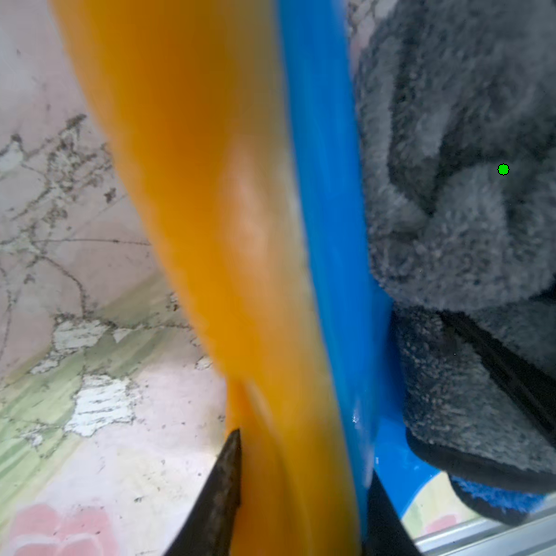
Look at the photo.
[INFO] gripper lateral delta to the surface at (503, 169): right: 4.7 cm
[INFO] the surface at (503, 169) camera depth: 7.0 cm
